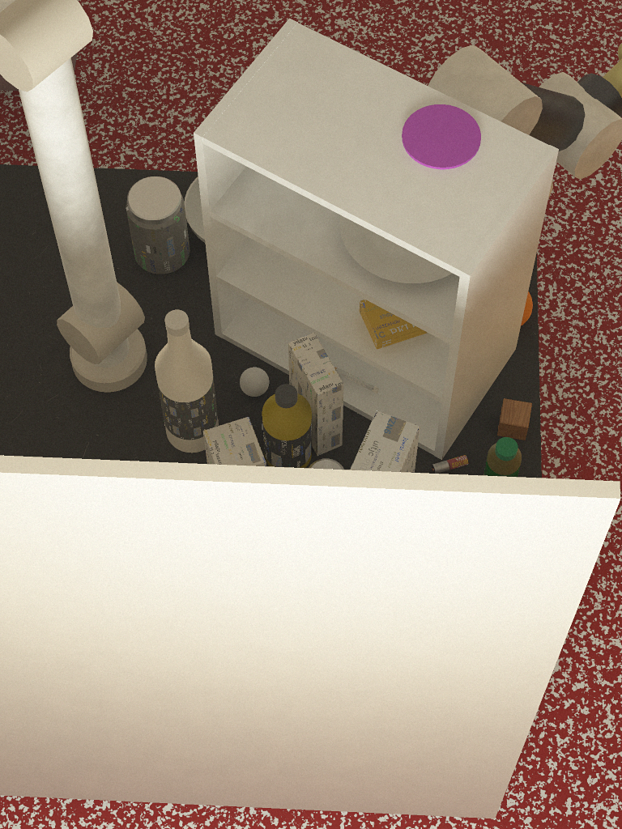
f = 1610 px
Q: Who's farther from the camera here, the block at column 514, row 419 or the coaster at column 441, row 137?
A: the block
Q: Point column 296, row 461: less than 500 centimetres from camera? Reply YES or NO.
A: YES
Q: Given the battery at column 449, row 464 and point column 421, row 511, return the one farther from the camera.
A: the battery at column 449, row 464
Q: Which is the more distant of point column 211, row 658 and point column 437, row 782?
A: point column 437, row 782
Q: What's the z-distance of the box at column 318, row 390 from the camera? Roughly is fine. Say it as you would aloud.
A: two hundred fourteen centimetres
Q: How far away from the viewer does point column 201, row 714 sit? Roughly is fine. Say it as you would aloud.
A: two hundred thirty-nine centimetres
